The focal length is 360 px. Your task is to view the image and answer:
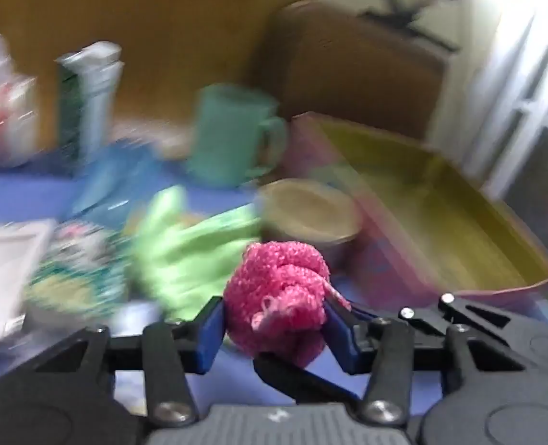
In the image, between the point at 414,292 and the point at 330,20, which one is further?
the point at 330,20

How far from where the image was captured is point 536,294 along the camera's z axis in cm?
34.5

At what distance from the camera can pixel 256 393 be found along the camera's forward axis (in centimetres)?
22.2

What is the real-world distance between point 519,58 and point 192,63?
2.112 ft

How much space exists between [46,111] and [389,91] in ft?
1.620

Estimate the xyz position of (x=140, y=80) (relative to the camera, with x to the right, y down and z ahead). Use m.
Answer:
(-0.165, -0.175, 0.396)

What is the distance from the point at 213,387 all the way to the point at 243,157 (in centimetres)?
25.8

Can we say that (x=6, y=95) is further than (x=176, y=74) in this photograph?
No

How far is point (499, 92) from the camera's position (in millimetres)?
600

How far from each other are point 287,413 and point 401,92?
22.37 inches

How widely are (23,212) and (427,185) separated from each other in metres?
0.605

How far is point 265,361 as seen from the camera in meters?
0.132

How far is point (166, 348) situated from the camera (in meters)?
0.084

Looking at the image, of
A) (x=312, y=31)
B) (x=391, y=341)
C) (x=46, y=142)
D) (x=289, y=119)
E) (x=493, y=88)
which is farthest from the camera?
(x=493, y=88)

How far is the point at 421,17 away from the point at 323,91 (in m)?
0.205

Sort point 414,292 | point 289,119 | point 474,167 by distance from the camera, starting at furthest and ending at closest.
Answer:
point 474,167 > point 289,119 > point 414,292

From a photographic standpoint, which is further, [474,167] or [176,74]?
[474,167]

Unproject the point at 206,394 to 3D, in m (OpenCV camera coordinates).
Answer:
(-0.044, 0.111, 0.209)

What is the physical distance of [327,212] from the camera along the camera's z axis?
34.1 cm

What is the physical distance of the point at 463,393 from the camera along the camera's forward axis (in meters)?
0.060

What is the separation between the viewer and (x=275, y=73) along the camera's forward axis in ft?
1.453

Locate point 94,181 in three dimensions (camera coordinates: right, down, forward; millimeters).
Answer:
(-165, -38, 298)

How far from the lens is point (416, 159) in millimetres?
568
